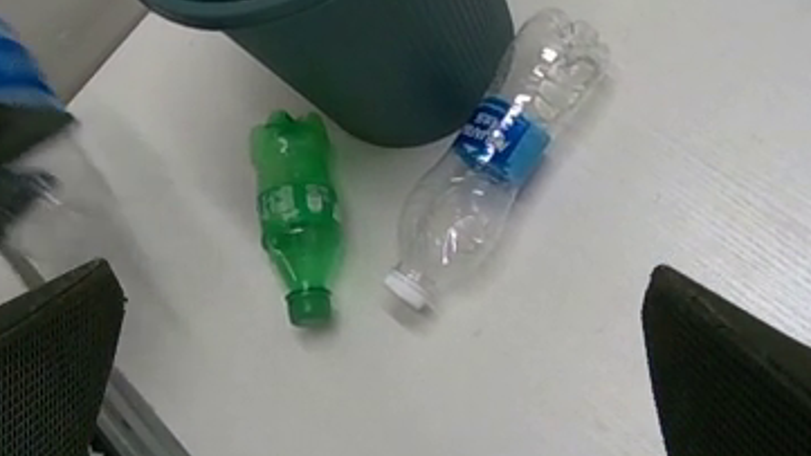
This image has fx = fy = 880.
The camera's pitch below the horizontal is 62°.
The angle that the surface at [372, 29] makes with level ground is 80°.
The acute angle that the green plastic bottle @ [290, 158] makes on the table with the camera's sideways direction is 80°.
